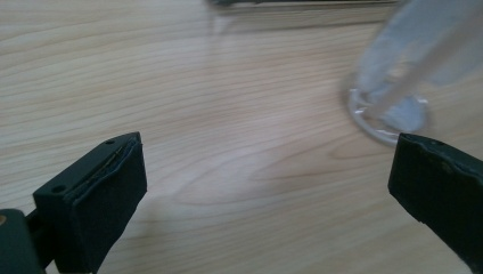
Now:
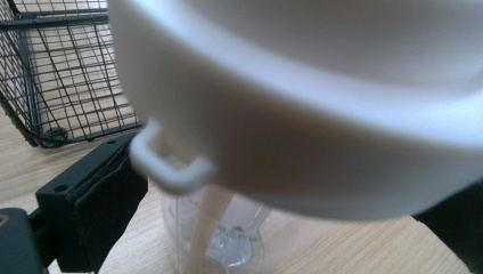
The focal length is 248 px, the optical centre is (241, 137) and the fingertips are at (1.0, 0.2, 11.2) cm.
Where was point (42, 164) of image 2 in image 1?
[217, 17]
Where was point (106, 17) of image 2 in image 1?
out of view
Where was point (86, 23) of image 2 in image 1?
out of view
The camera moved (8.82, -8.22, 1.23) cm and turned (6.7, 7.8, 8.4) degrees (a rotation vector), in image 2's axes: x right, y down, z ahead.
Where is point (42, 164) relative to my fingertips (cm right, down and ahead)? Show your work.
Same point in image 1: (217, 17)
Lens distortion: small
Without the rotation = (217, 17) rotated by (-6.7, -7.8, -8.4) degrees = (169, 55)
Shift in x = 169 - 42 = 127 px
Pixels from centre = 169 - 241 = -72 px
Depth = (focal length * move right - pixels from centre * move ahead) / shift = (248 * 8.82 - (-72) * 1.23) / 127 = (2187.36 - (-88.56)) / 127 = 2275.92 / 127 = 17.9 cm
Right of the camera ~ -14.5 cm
Down from the camera ~ 2.0 cm
Offset = (right, down, depth) - fingertips = (-14.5, 2.0, 17.9) - (1.0, 0.2, 11.2) = (-15.5, 1.8, 6.7) cm
Between the fingers? no
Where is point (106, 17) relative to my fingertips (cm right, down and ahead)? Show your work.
Same point in image 1: out of view, so can't triangulate
Depth ~ 13.8 cm
Right of the camera = (x - centre x) * depth / focal length = (106 - 241) * 13.8 / 248 = -7.5 cm
Down from the camera = (y - centre y) * depth / focal length = (17 - 137) * 13.8 / 248 = -6.7 cm
Offset = (right, down, depth) - fingertips = (-7.5, -6.7, 13.8) - (1.0, 0.2, 11.2) = (-8.5, -6.9, 2.6) cm
Between the fingers? no
